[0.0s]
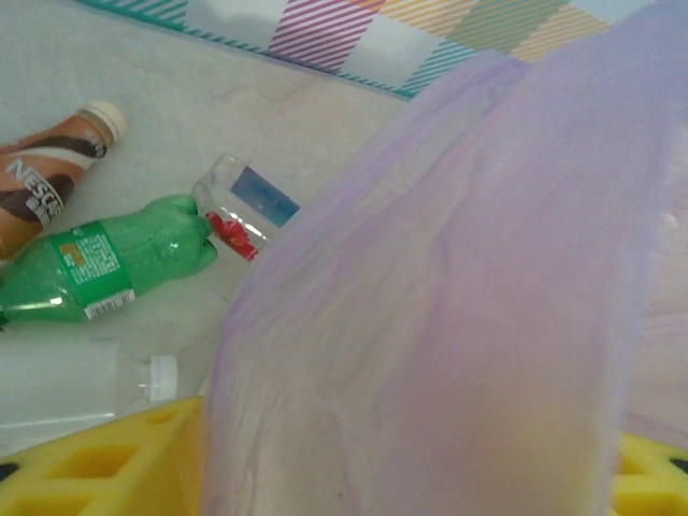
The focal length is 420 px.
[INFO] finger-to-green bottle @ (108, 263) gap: 0.23 metres.
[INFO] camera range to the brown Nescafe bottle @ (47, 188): 0.27 metres.
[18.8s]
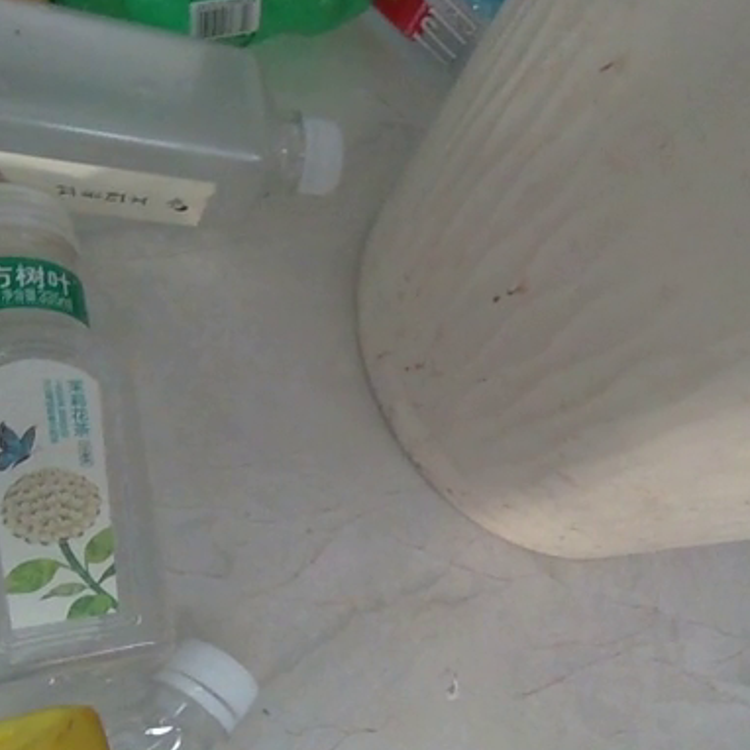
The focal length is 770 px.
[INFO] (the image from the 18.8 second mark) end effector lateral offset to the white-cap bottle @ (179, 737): Left: 0.09 metres.
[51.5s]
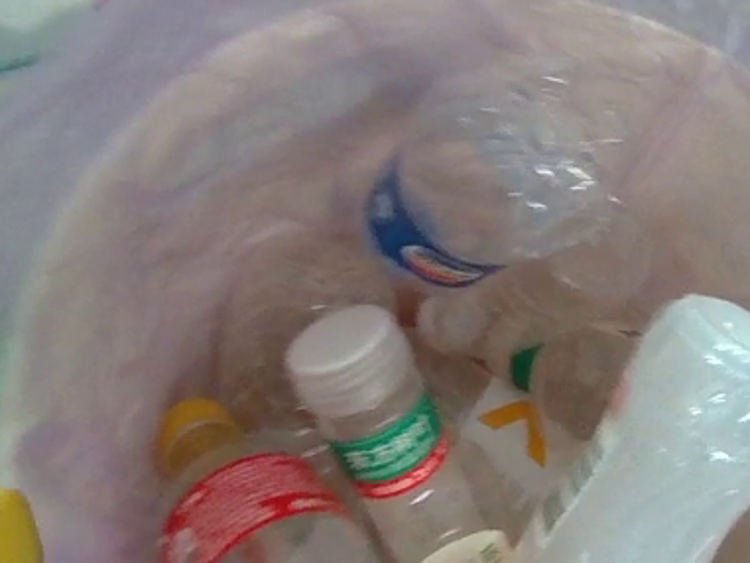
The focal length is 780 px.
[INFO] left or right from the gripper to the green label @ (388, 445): Left.
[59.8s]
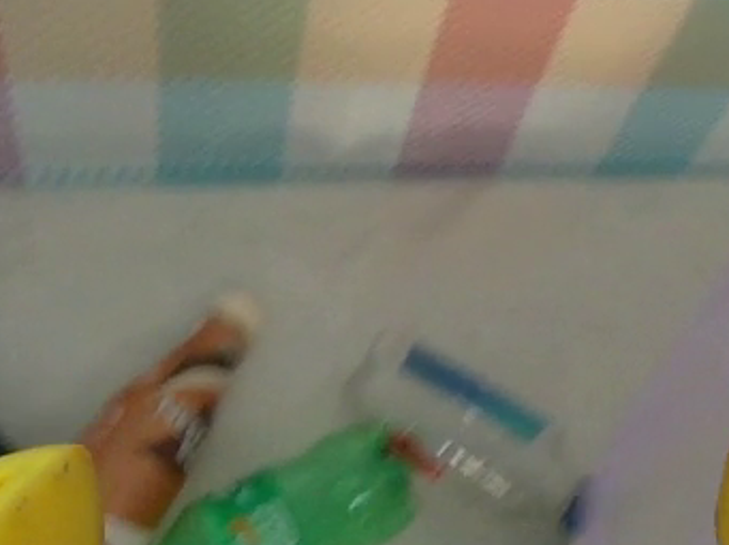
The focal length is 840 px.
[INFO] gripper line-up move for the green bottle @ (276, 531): Left: 0.06 metres, down: 0.25 metres.
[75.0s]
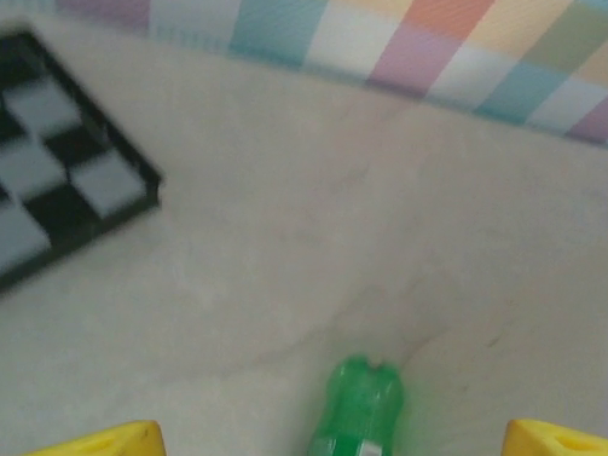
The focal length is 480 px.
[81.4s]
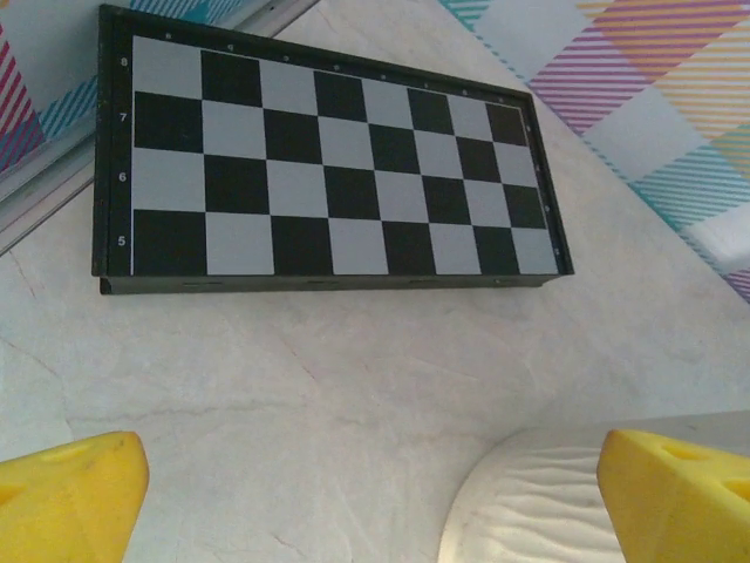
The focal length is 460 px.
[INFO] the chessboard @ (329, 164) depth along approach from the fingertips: 0.26 metres.
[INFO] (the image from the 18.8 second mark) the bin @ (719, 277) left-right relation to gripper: Right.
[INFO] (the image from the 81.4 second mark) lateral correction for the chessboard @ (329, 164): Left.
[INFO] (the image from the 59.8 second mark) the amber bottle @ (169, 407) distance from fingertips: 0.36 metres.
